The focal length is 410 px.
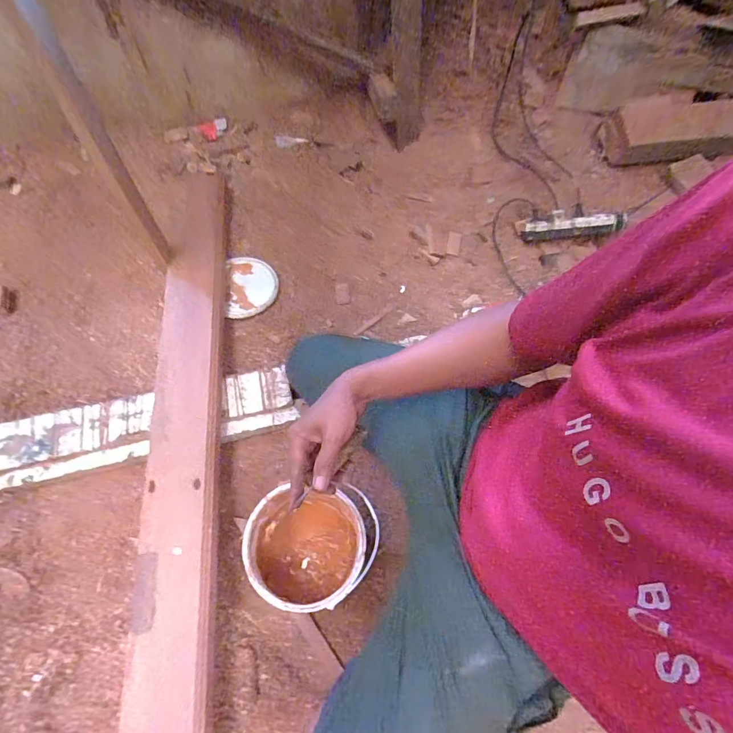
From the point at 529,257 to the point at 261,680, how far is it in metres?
1.13

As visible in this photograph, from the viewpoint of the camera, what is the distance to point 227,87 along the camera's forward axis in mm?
1292

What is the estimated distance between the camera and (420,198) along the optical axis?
1209 mm

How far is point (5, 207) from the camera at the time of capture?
1.17 m

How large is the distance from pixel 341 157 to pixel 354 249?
423 mm

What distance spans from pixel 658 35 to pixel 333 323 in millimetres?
1341

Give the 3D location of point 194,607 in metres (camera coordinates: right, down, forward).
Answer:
(-0.289, 0.406, 0.693)

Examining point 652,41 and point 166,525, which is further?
point 652,41

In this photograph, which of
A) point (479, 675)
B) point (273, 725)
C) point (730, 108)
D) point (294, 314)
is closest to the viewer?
point (479, 675)

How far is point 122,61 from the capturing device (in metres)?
1.21

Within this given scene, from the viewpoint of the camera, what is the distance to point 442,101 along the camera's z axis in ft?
4.11

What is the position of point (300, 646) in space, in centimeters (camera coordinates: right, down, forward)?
(-11.8, 49.8, 73.2)

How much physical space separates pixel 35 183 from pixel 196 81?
0.57m

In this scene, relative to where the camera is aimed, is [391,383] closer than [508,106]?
Yes

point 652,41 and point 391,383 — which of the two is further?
point 652,41

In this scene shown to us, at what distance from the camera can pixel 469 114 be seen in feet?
4.22

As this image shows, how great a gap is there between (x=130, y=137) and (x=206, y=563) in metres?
1.28

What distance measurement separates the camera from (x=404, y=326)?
1.03 m

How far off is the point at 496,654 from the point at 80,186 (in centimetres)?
144.8

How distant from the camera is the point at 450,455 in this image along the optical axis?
57.8 cm

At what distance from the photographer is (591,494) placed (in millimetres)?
235

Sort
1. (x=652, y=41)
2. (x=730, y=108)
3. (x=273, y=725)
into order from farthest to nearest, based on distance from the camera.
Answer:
(x=730, y=108) > (x=652, y=41) > (x=273, y=725)

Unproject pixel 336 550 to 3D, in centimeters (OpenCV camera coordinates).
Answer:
(-5.5, 34.0, 76.0)
